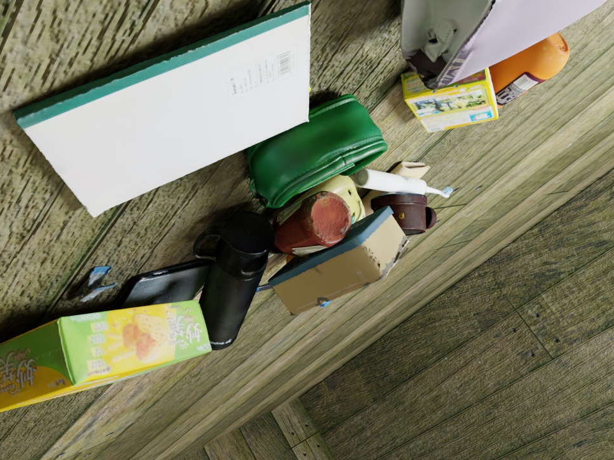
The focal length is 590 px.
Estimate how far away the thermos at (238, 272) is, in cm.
74.5
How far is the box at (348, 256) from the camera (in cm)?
68.8
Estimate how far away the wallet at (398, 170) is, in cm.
90.9
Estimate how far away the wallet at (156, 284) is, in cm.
75.3
